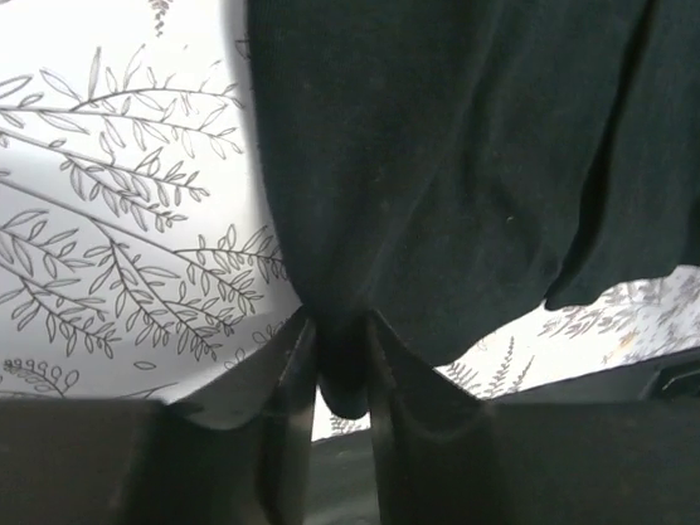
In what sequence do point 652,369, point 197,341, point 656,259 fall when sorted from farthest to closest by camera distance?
point 652,369
point 656,259
point 197,341

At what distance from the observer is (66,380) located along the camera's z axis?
121mm

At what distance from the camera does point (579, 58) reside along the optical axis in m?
0.16

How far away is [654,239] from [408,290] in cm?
13.6

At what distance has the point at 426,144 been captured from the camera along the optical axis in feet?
0.45

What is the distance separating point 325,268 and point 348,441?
9.0 centimetres

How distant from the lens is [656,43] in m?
0.17

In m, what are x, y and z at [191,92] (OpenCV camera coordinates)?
(-0.033, -0.036, 0.102)

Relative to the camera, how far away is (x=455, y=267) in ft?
0.54

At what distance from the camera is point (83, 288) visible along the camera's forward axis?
0.11m

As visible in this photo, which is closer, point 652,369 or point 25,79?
point 25,79

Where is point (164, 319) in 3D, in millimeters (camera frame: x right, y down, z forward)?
(-48, 15, 127)

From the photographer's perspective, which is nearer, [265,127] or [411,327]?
[265,127]

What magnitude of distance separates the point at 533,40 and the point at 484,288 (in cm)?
8.2

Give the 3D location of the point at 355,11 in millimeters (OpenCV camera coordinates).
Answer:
(1, -57, 112)

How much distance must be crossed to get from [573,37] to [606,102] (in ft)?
0.11

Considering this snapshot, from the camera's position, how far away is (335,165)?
12.7 cm

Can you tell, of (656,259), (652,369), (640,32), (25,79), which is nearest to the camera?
(25,79)

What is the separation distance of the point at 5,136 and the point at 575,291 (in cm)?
20.4

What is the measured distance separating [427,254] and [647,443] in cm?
12.6

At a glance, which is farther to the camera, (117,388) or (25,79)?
(117,388)

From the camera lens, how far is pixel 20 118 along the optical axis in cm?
9.0

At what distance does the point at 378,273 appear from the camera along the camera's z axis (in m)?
0.15
